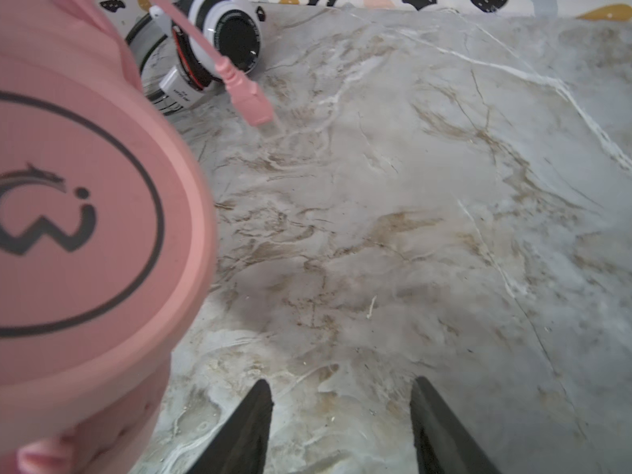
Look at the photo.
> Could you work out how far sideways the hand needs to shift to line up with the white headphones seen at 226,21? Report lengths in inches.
5.3 left
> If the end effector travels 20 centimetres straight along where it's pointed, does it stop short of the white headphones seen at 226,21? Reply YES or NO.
YES
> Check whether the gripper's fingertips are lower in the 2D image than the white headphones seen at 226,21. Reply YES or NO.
YES
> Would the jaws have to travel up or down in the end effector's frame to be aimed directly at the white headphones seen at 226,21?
up
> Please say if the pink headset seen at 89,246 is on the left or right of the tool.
left
